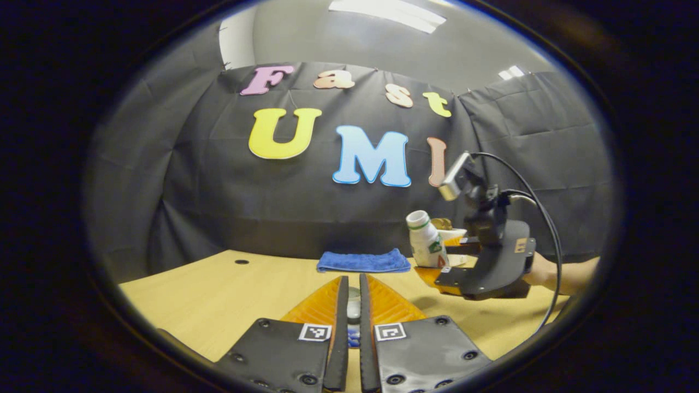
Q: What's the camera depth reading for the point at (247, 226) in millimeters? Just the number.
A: 688
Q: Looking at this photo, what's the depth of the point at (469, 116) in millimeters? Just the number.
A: 960
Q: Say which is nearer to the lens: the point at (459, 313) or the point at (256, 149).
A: point at (459, 313)
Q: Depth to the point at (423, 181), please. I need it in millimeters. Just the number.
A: 857
